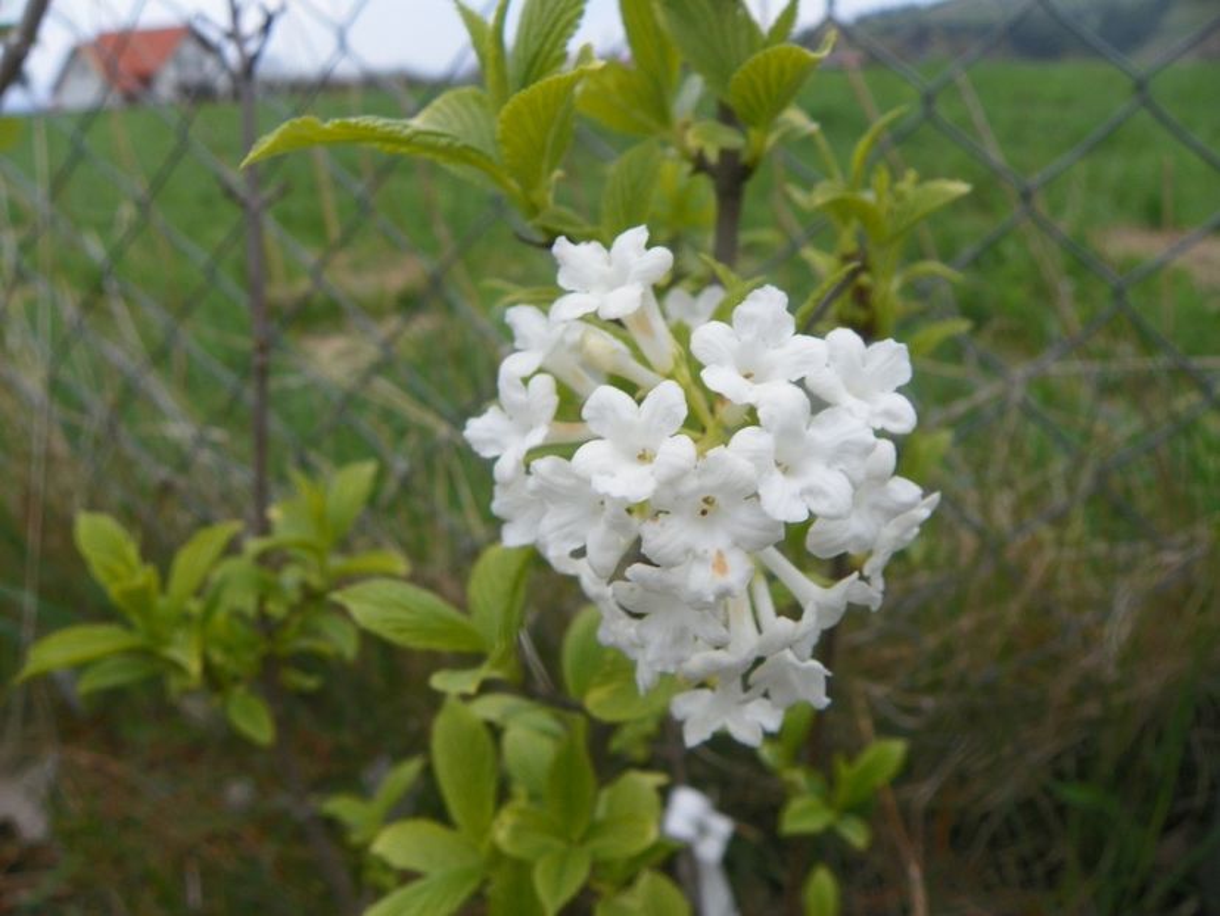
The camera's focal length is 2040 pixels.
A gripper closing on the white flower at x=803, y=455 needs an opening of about 0.014 m.
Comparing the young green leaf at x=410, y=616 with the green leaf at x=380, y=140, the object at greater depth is the young green leaf.
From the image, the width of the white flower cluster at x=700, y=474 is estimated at 0.056 m.
